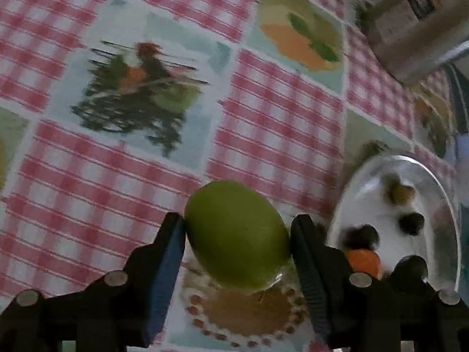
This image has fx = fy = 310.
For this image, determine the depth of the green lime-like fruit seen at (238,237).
about 10.5 centimetres
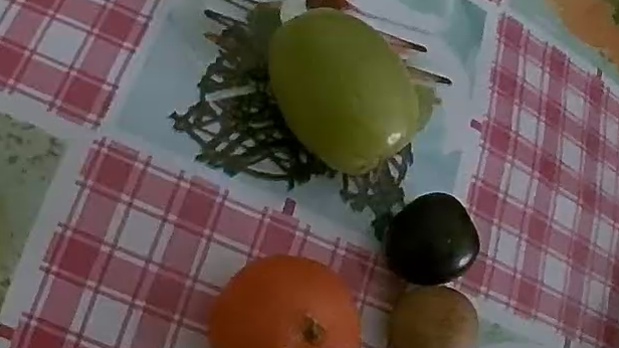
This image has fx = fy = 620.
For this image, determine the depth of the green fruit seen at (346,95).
about 16.4 centimetres
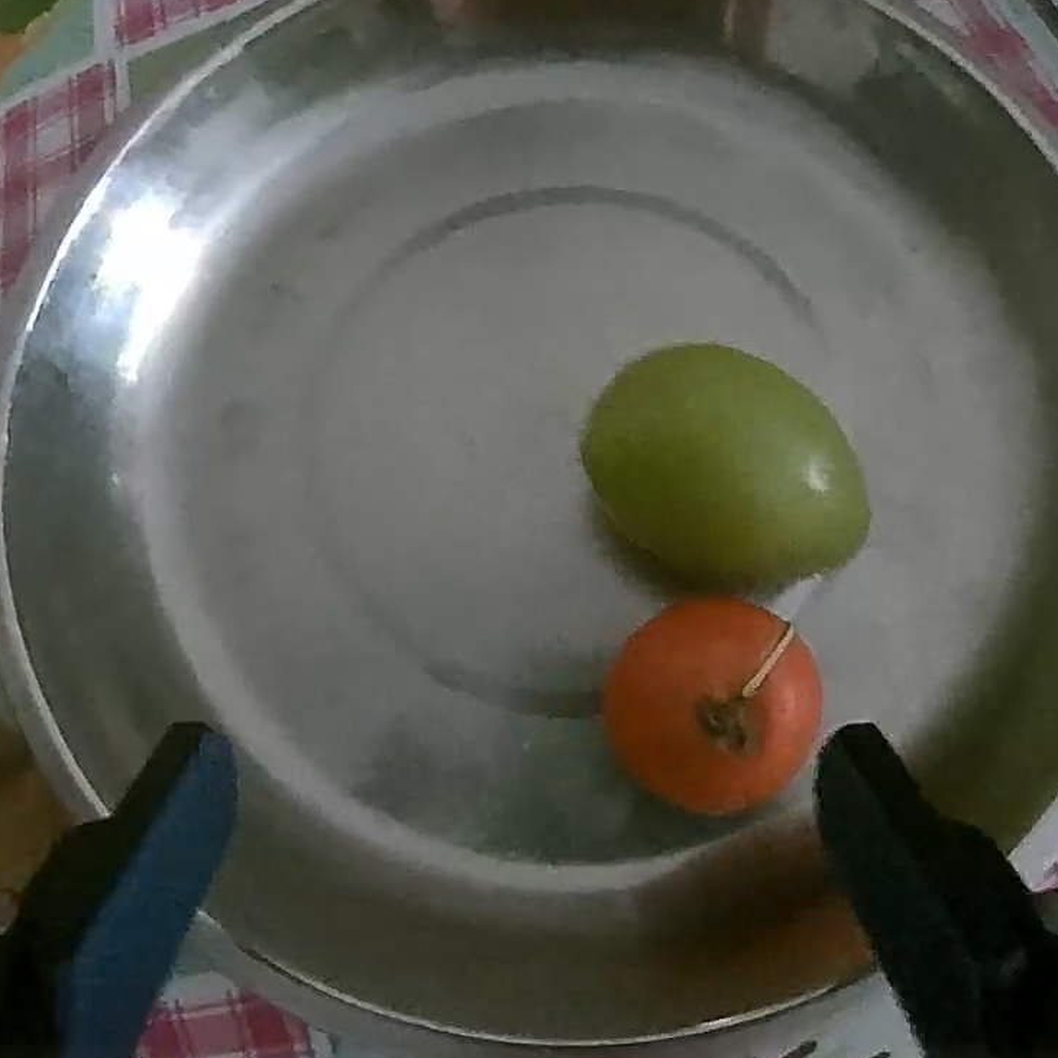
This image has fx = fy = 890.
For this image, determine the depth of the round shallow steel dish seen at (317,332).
about 18.6 centimetres
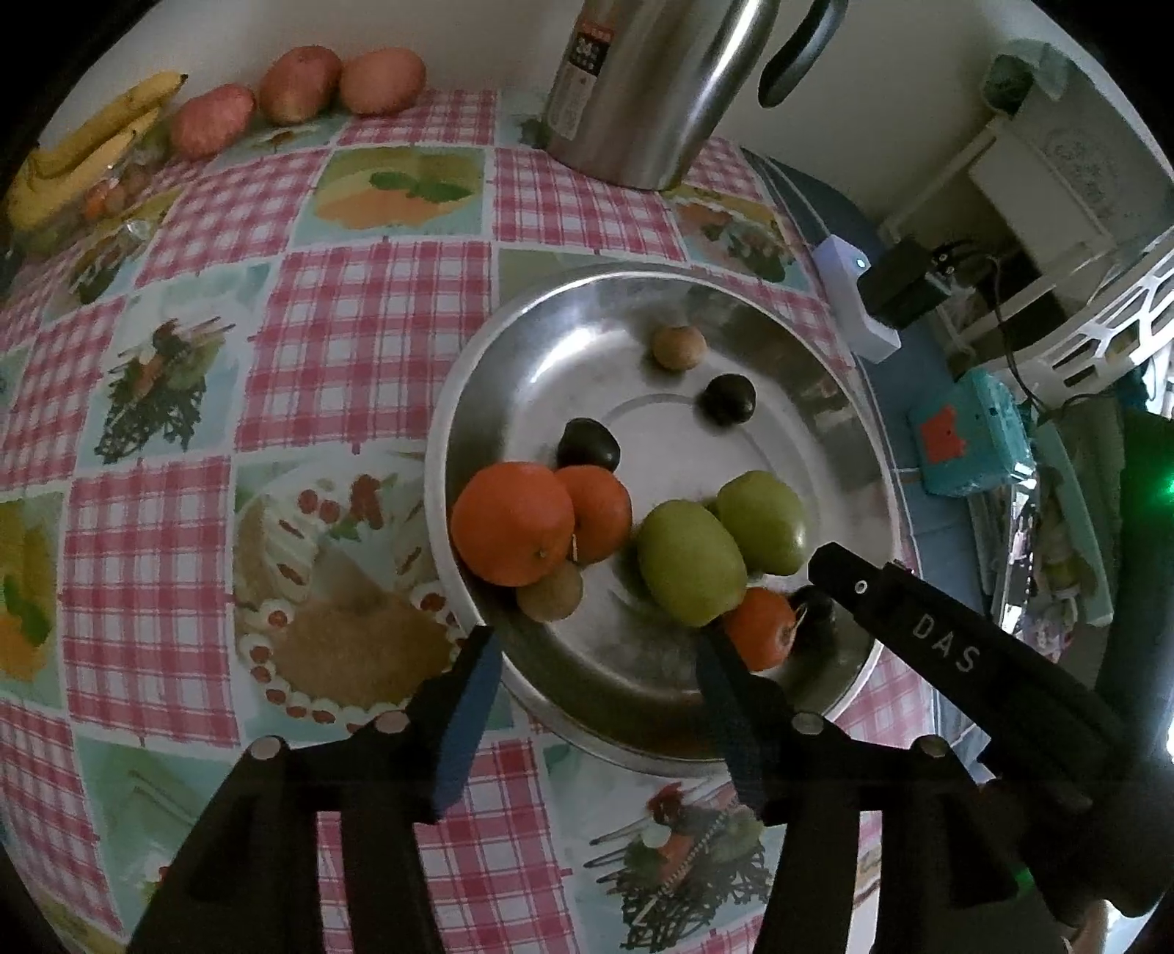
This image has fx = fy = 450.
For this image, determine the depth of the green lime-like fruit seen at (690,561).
about 16.0 centimetres
